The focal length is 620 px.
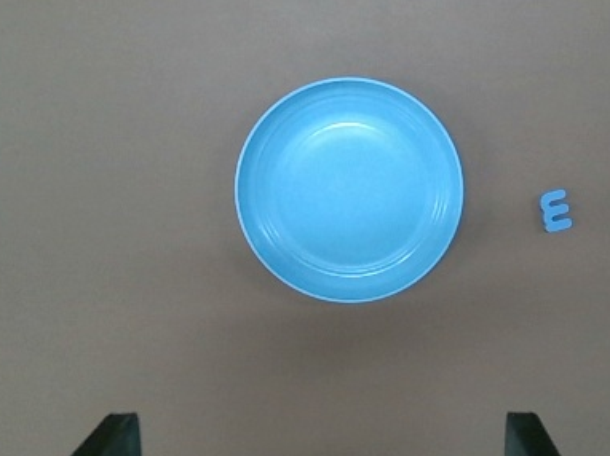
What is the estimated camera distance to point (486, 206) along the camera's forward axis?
0.549m

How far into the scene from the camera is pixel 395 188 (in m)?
0.546

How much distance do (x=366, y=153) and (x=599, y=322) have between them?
10.64 inches

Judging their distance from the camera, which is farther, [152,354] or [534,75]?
[152,354]

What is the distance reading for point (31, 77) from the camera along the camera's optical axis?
566mm

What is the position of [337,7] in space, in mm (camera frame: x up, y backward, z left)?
(193, -529, -29)

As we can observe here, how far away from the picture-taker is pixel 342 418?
599mm

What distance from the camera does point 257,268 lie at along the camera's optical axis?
0.579m

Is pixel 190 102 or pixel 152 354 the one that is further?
pixel 152 354

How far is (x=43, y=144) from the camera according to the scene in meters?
0.576

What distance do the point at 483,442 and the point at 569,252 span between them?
0.658 feet

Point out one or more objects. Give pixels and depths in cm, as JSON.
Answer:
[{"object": "blue plate", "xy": [350, 190], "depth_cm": 55.1}]

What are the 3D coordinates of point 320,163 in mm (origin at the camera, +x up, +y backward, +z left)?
(58, -549, -14)

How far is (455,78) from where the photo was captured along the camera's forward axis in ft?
1.742

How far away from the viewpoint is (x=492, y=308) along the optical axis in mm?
566

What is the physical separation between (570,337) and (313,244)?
0.256 metres

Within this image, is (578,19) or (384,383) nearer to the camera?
(578,19)

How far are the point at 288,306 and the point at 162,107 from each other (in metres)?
0.214
